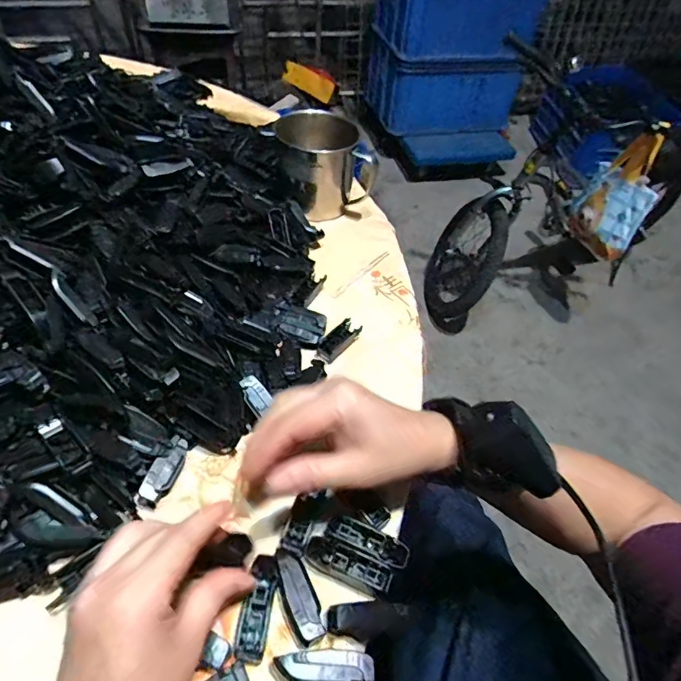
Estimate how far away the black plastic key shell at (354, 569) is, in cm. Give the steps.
Edge pixels: (306, 545), (389, 589)
True span: about 6.0 cm
Span in pixels = sqrt((389 - 306)^2 + (589 - 545)^2) = 94 px
Focal length: about 490 px
Depth = focal length * true span / span in pixels = 490 * 6.0 / 94 = 31.3 cm
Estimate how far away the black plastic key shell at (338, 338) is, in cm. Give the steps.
Edge pixels: (322, 362), (360, 326)
True span: about 4.6 cm
Span in pixels = sqrt((360 - 322)^2 + (362 - 326)^2) = 52 px
Depth = focal length * true span / span in pixels = 490 * 4.6 / 52 = 43.3 cm
